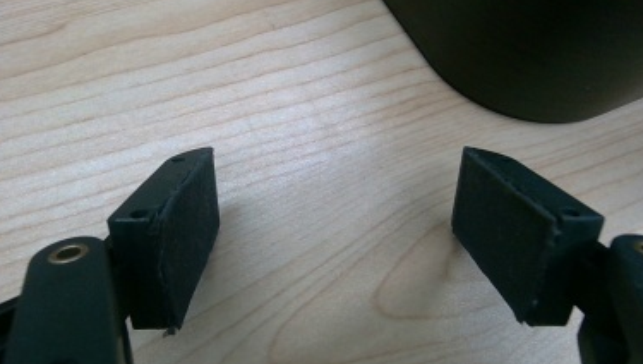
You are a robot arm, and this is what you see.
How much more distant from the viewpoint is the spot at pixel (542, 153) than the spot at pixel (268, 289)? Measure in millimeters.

about 23 millimeters

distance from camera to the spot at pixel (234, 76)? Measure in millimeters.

about 125 millimeters

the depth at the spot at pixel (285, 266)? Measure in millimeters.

about 100 millimeters

